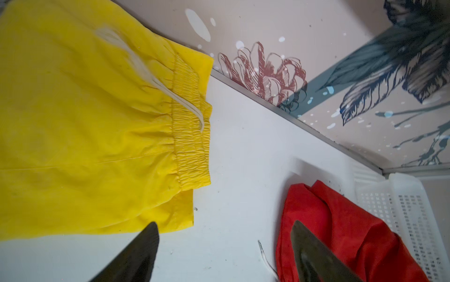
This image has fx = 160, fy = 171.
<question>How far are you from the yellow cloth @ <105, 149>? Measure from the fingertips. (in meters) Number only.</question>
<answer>0.187</answer>
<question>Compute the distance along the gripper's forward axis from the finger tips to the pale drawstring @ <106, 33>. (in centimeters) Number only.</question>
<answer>18.7</answer>
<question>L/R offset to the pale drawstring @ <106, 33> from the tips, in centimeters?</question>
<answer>left by 15.3</answer>
